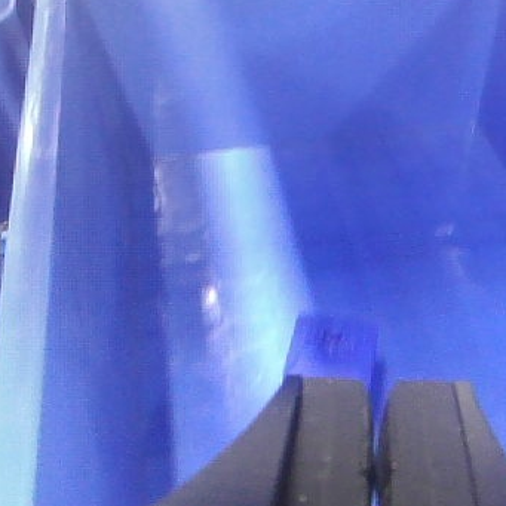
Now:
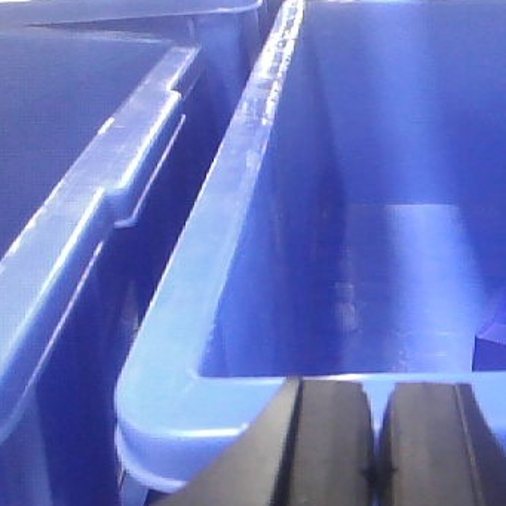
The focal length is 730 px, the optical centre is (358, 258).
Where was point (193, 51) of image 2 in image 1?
out of view
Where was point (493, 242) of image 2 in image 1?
[304, 195]
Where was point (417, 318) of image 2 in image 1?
[237, 302]
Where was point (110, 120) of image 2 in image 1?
out of view
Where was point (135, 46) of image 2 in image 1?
out of view
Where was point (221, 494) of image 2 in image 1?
on the gripper
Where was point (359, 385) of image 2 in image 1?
on the gripper
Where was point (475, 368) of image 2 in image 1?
hidden
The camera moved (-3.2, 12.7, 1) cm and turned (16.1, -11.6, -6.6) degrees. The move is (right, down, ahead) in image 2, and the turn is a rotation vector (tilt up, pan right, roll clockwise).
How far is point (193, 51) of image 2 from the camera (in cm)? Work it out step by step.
Same point in image 1: out of view, so can't triangulate
Estimated depth ≈ 42.8 cm
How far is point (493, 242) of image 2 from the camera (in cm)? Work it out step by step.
Same point in image 1: (304, 195)
Lens distortion: small
Without the rotation = (304, 195) rotated by (-16.1, 11.6, 6.6) degrees = (449, 405)
Parallax in y = 405 - 242 = 163 px
Pixels from centre = 405 - 258 = 147 px
Depth = (focal length * move down - pixels from centre * move ahead) / parallax = (730 * 12.7 - 147 * 1) / 163 = (9271 - 147) / 163 = 9124 / 163 = 56.0 cm
